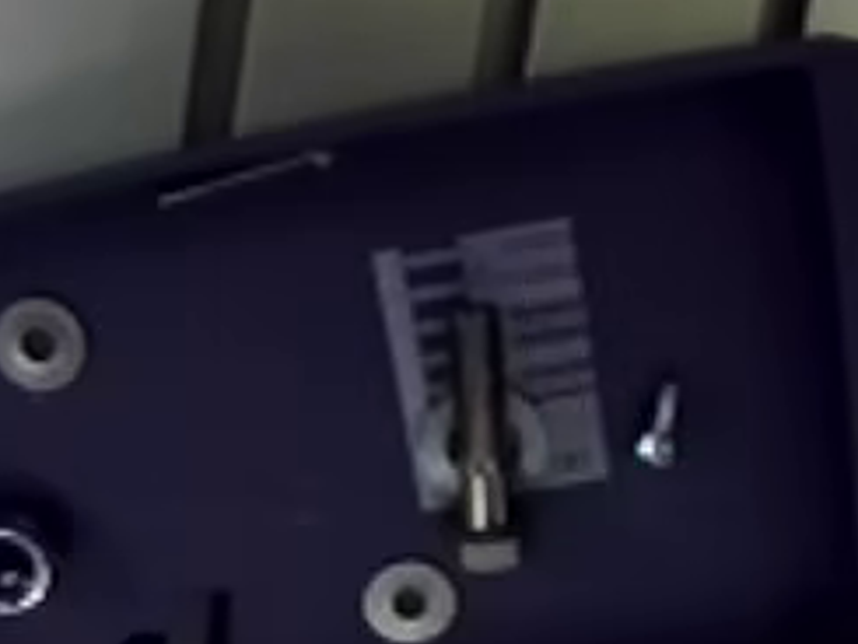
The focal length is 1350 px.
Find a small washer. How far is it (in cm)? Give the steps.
Pixel: (407, 600)
Edge pixels: (362, 602), (457, 602)
Size in the image = 457 - 362 = 95 px
True size: about 1.8 cm
Depth = focal length * true size / size in the image = 1350 * 1.8 / 95 = 25.6 cm
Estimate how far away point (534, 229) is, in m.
0.23
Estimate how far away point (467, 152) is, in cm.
22.8
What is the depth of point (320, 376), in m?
0.24
